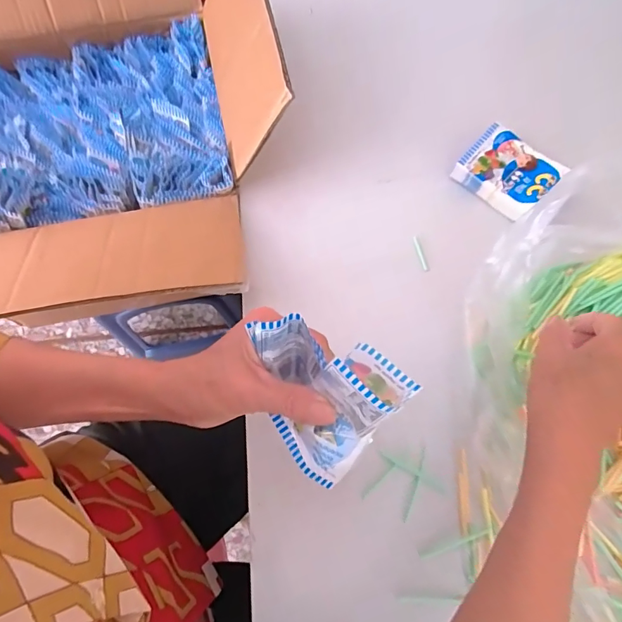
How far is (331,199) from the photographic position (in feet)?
1.557

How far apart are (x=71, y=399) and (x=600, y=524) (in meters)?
0.424

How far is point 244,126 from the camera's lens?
412 mm

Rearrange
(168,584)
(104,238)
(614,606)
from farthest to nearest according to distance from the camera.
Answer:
(104,238)
(168,584)
(614,606)

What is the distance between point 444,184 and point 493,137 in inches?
2.54

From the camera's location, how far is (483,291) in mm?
374

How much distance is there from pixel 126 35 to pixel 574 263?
0.577 metres

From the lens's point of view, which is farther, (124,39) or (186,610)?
(124,39)

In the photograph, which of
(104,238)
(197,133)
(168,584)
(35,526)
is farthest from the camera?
(197,133)

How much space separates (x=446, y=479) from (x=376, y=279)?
0.195 meters

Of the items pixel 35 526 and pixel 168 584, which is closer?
pixel 35 526

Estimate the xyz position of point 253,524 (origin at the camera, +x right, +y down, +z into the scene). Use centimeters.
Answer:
(-4.8, 17.7, 36.1)

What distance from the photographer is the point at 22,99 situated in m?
0.547

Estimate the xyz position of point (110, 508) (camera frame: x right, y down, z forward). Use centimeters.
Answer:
(-17.2, 17.0, 37.3)

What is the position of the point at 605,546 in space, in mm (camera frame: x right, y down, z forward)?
(237, 189, 350)

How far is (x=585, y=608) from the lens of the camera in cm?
32.0

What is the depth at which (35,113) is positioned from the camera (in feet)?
1.775

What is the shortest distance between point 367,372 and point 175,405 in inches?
5.13

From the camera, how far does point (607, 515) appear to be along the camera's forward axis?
356mm

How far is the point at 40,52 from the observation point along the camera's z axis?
54.4cm

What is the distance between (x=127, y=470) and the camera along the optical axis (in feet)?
1.455

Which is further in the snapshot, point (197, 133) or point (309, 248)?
point (197, 133)

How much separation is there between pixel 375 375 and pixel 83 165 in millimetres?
399
